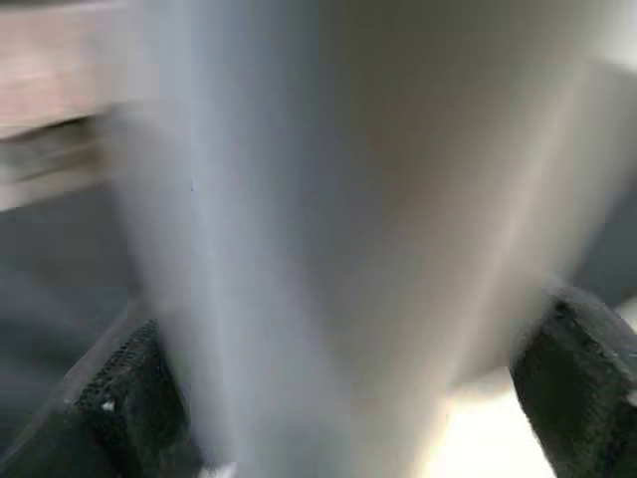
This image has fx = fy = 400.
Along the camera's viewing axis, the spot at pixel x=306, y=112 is 47 millimetres out.
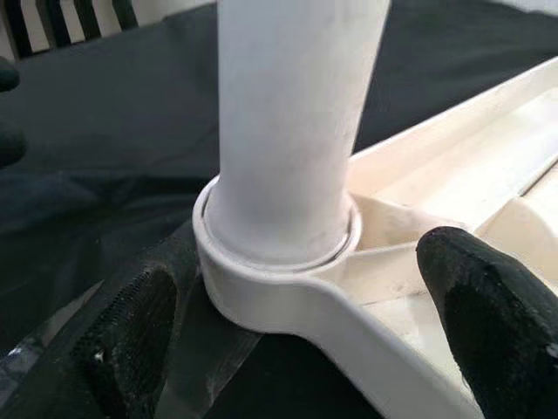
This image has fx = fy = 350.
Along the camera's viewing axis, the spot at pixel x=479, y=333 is 72 millimetres out.
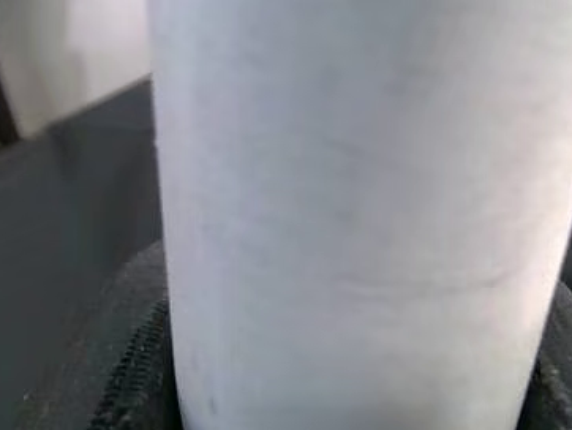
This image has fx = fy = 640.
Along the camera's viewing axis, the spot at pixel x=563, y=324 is 69 millimetres out.
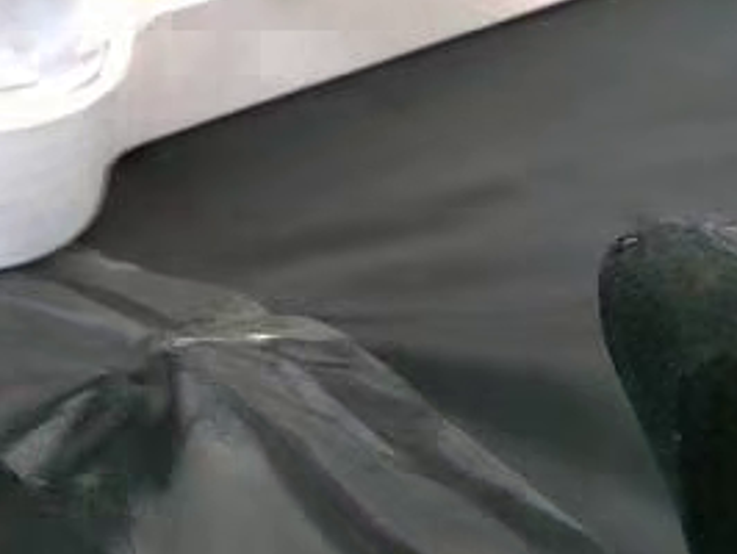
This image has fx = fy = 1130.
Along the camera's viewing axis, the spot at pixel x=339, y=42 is 284 millimetres out.
